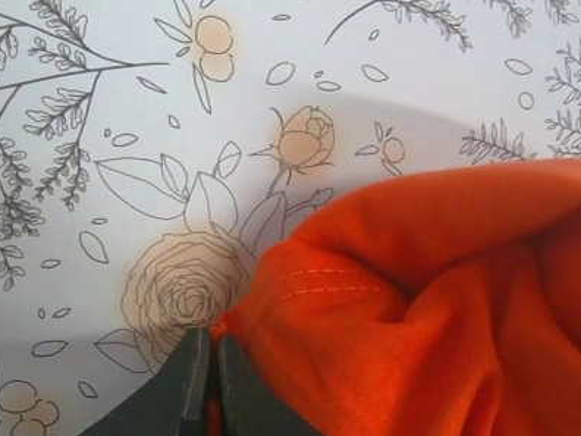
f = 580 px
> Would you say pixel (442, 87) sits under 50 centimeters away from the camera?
yep
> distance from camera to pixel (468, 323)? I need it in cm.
Close to 12.2 centimeters.
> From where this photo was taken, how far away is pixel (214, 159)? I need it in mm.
Roughly 156 millimeters from the viewpoint.
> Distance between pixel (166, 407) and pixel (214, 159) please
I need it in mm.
I'd say 82 millimeters.
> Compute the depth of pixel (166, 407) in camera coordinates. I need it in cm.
The camera is 8.9 centimeters from pixel (166, 407).
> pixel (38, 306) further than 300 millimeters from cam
nope
